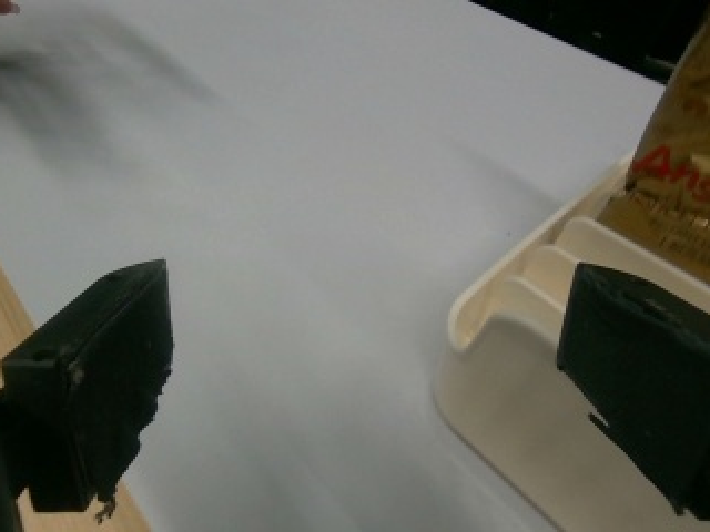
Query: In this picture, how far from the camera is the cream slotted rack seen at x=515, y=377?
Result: ~145 millimetres
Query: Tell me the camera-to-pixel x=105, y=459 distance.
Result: ~66 millimetres
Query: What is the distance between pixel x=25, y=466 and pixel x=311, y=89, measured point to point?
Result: ~347 millimetres
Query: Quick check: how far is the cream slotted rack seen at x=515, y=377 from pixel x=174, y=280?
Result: ~165 millimetres
